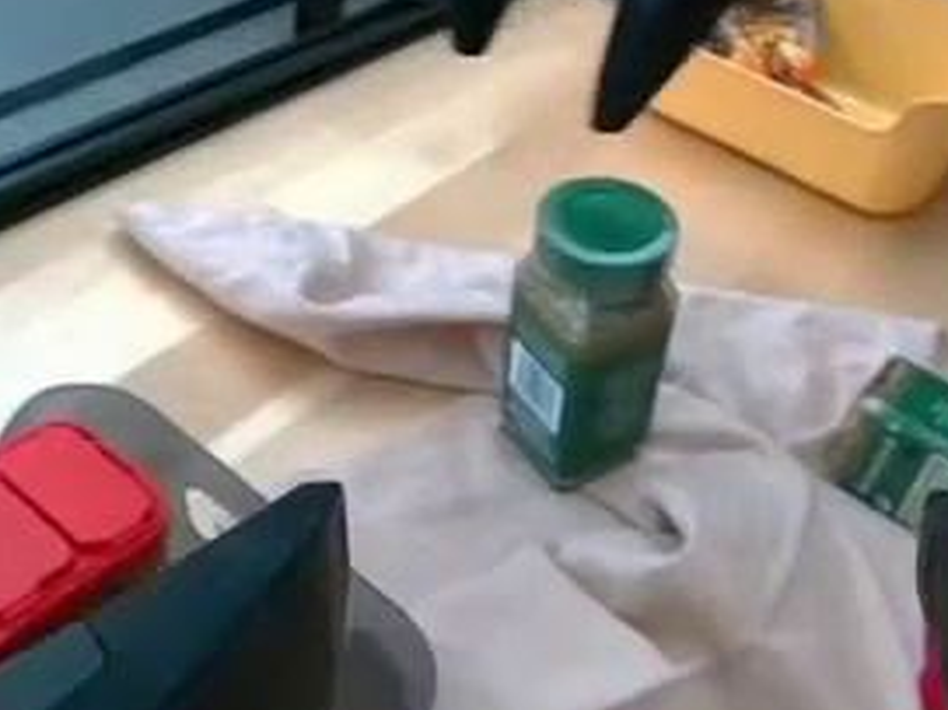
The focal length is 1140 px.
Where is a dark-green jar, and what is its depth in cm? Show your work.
Location: (589, 330)
Endpoints: (507, 319), (666, 346)
Span in pixels = √((666 - 507)² + (346 - 319)²) = 161 px
Actual span ≈ 5.3 cm
Depth = focal length × actual span / span in pixels = 1140 × 5.3 / 161 = 37.5 cm
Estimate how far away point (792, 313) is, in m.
0.50
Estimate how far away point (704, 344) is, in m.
0.47
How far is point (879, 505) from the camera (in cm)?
42.0
